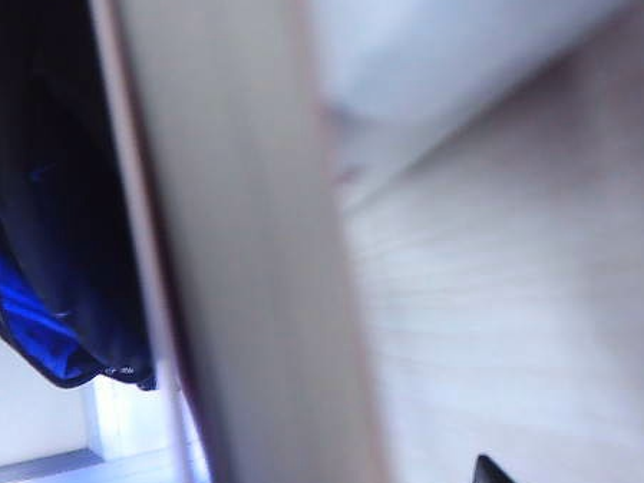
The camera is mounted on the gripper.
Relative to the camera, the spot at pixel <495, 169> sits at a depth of 14.0 centimetres.
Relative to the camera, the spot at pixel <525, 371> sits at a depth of 14.8 centimetres.
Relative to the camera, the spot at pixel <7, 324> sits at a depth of 35.6 centimetres.
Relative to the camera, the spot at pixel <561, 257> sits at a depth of 12.6 centimetres.
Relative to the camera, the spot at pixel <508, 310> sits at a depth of 14.8 centimetres.
